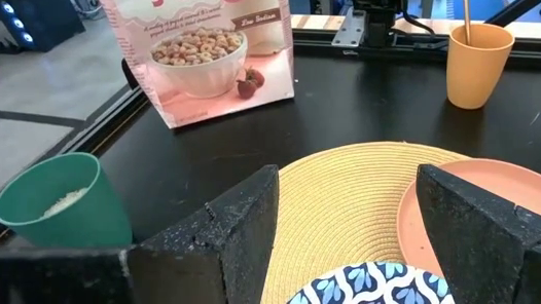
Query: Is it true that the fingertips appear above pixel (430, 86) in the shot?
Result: no
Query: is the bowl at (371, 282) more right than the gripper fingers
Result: yes
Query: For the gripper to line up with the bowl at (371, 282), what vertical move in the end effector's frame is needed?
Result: down: 0.153 meters
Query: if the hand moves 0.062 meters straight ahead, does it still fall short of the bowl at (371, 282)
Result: yes
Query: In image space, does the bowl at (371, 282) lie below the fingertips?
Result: yes
